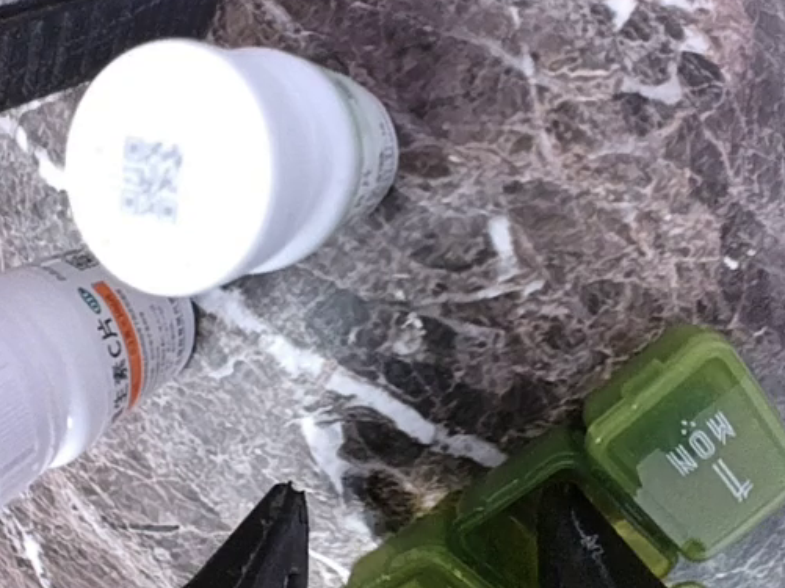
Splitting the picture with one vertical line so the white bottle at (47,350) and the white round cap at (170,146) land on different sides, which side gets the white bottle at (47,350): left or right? Left
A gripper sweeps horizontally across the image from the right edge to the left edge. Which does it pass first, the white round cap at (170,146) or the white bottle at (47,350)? The white round cap
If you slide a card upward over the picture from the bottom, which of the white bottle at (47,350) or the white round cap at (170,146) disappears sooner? The white bottle
